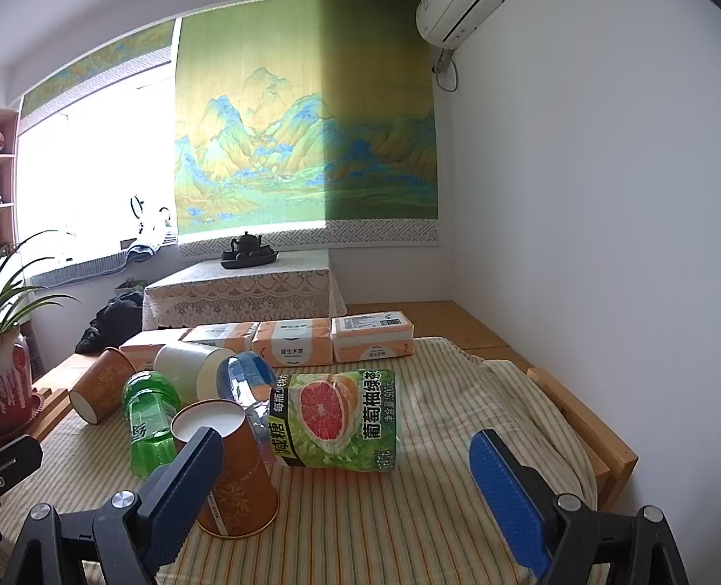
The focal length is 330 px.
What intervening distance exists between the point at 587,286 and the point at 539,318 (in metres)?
0.290

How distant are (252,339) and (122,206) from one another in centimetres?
274.9

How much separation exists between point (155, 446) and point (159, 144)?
9.304 feet

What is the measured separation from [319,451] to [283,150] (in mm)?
1758

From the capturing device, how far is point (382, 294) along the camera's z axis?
193.0 centimetres

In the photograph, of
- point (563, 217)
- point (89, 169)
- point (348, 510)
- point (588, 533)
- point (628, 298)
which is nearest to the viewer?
point (588, 533)

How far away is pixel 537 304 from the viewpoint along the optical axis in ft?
3.631

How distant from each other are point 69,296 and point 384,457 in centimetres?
254.0

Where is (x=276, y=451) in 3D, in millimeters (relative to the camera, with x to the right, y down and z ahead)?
(-65, 123, 232)

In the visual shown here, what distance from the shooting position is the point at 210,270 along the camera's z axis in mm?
1325

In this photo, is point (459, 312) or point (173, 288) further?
point (459, 312)

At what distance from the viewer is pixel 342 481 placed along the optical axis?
24.5 centimetres

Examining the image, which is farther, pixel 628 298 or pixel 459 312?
pixel 459 312

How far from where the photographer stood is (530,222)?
3.677 feet

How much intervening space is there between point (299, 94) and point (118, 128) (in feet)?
6.138

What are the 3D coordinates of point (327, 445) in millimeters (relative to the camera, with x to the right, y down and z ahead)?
(-24, 112, 226)

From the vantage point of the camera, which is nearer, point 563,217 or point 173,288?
point 563,217

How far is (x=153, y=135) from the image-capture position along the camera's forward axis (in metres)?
2.172

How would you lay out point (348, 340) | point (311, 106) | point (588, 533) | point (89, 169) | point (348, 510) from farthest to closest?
point (89, 169) → point (311, 106) → point (348, 340) → point (348, 510) → point (588, 533)

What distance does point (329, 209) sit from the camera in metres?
1.790

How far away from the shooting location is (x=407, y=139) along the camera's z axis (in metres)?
1.730

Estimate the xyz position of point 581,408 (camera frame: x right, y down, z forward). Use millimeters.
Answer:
(305, 144, 361)

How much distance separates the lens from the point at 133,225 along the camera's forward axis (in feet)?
7.603
